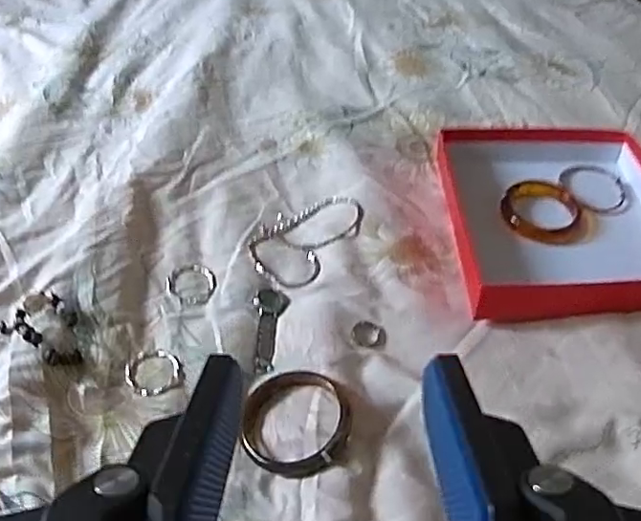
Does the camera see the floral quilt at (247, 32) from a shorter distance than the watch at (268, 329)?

no

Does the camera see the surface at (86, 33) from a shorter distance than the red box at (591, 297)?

no

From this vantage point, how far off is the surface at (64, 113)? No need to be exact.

about 67 cm

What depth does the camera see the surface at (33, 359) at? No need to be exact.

about 38 cm

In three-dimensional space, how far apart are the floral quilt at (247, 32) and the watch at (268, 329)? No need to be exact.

about 56 cm

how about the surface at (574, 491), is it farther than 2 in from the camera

yes

